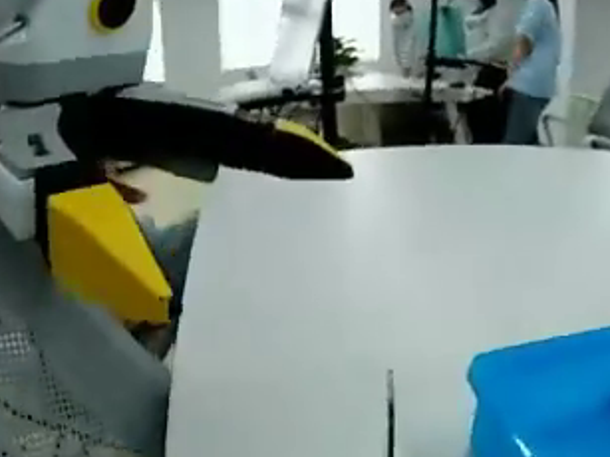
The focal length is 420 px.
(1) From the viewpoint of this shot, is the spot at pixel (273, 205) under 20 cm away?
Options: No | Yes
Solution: No
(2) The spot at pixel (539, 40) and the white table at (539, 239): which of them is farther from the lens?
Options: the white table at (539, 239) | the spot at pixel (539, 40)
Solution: the spot at pixel (539, 40)
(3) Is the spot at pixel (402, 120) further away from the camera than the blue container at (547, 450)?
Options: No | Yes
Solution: Yes
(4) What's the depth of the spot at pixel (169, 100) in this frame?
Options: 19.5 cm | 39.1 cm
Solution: 19.5 cm
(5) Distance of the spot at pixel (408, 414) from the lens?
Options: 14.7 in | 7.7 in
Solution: 7.7 in
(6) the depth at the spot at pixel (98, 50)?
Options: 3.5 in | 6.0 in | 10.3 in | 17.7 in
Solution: 6.0 in
